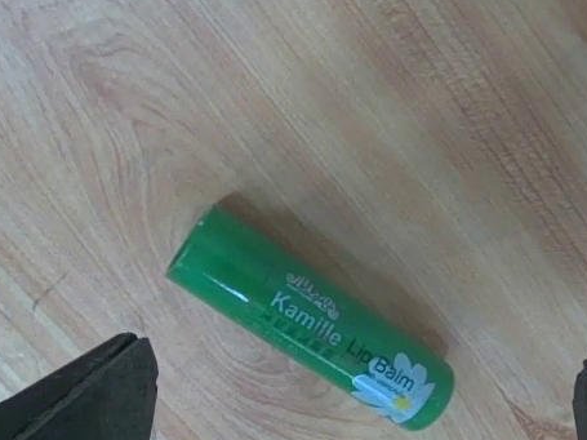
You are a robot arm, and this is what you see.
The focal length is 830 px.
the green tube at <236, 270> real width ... 2cm.
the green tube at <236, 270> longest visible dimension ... 7cm.
